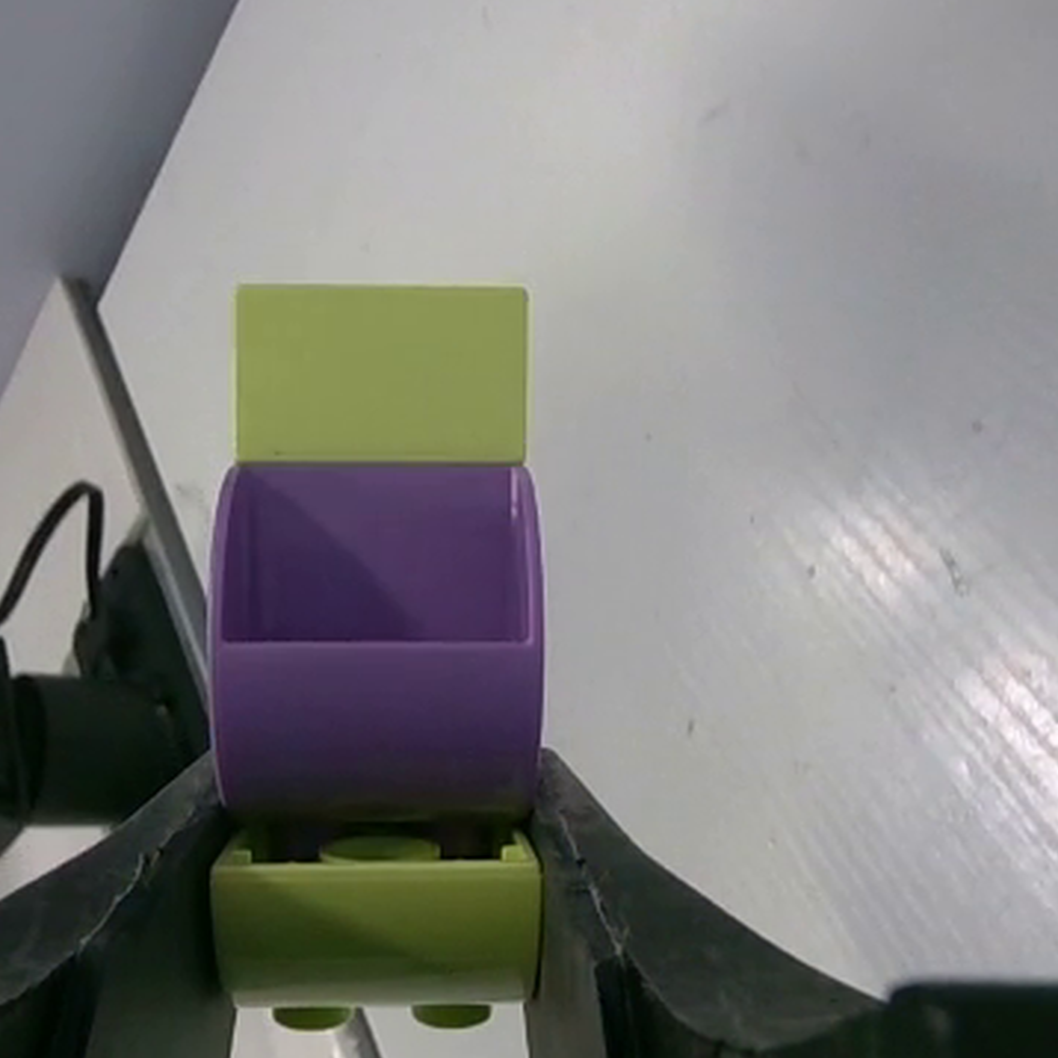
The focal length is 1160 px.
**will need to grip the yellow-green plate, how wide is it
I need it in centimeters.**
approximately 2 centimetres

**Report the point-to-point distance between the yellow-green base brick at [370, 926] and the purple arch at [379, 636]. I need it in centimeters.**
approximately 3 centimetres

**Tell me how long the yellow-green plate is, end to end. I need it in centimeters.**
approximately 3 centimetres

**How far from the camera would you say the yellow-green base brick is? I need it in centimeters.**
approximately 11 centimetres

